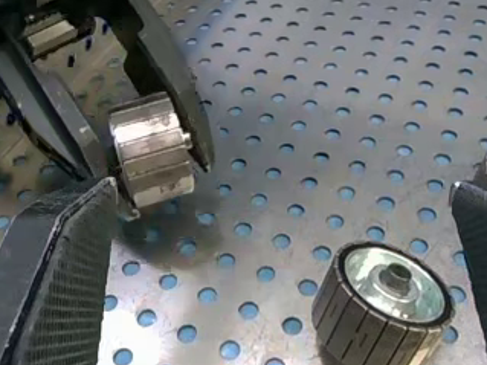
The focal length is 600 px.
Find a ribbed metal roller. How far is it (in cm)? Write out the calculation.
Location: (383, 309)
Edge pixels: (323, 284), (439, 342)
Size in the image = √((439 − 323)² + (342 − 284)²) = 130 px
Real size ≈ 3.4 cm
Distance = focal length × real size ÷ size in the image = 600 × 3.4 ÷ 130 = 15.7 cm
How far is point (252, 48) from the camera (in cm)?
29.6
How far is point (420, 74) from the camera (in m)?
0.27
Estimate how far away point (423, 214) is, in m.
0.21
